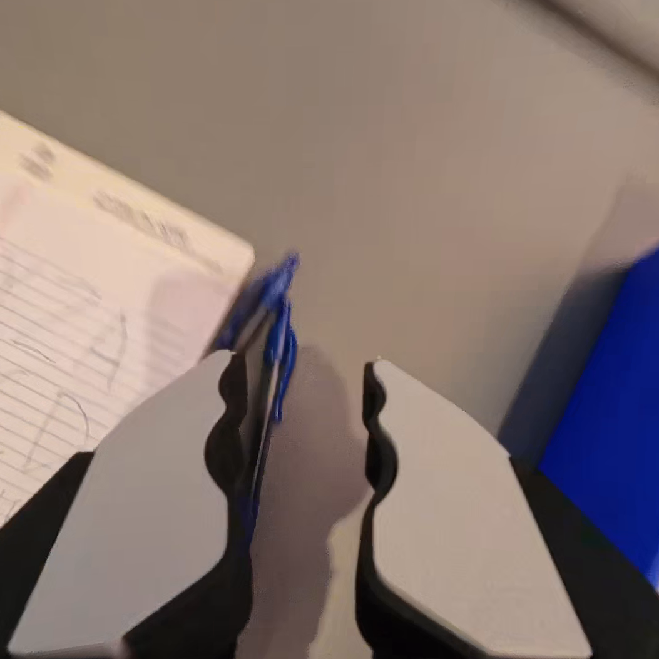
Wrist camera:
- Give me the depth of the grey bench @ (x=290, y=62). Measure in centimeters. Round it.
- approximately 26 cm
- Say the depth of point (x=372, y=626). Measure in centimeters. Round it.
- approximately 7 cm
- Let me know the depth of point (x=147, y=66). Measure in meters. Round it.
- approximately 0.25 m
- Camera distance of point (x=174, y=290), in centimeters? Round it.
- approximately 23 cm
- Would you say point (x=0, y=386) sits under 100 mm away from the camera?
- no
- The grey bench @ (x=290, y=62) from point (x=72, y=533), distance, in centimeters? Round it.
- approximately 25 cm
